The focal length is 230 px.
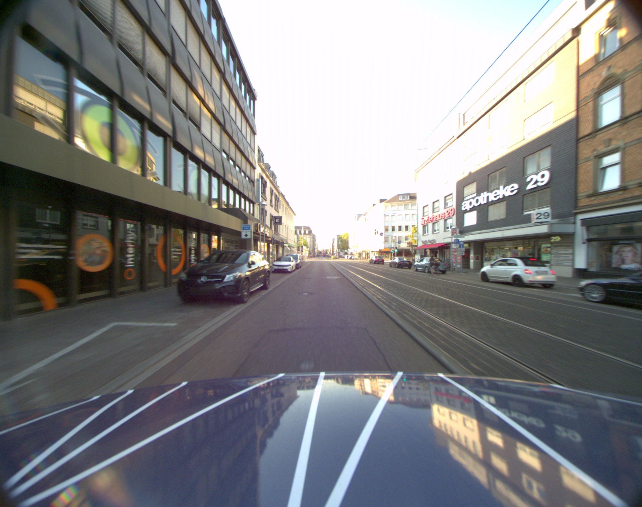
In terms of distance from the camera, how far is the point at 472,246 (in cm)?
2507

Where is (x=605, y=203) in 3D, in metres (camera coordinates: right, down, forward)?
(16.51, -2.90, 13.23)

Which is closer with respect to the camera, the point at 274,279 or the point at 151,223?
the point at 151,223

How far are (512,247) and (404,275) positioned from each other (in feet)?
37.1

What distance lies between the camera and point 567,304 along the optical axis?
23.5 ft

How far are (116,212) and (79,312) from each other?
10.5 ft

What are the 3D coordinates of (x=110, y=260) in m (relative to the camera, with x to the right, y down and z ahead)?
(-6.73, 0.24, 7.37)

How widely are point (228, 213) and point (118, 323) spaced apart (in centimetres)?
1073

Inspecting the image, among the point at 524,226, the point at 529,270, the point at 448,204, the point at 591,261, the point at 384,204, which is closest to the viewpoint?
the point at 529,270

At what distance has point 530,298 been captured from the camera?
27.0ft

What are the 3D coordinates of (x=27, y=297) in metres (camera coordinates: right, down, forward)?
(-6.77, 1.03, 5.34)

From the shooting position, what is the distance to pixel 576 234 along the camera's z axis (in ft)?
48.3

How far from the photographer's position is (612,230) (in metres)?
14.6

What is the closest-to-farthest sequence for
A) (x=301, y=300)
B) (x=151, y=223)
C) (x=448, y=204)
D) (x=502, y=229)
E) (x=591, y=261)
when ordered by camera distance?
(x=301, y=300) < (x=151, y=223) < (x=591, y=261) < (x=502, y=229) < (x=448, y=204)

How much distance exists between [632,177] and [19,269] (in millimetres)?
24762

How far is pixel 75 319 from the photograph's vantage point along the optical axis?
565 centimetres

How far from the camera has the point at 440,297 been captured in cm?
844

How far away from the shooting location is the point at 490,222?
73.4ft

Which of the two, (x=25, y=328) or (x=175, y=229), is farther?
(x=175, y=229)

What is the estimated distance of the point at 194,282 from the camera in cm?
751

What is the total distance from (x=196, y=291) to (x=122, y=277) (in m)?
3.59

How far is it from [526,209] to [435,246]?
12337 mm

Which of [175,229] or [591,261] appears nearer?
[175,229]
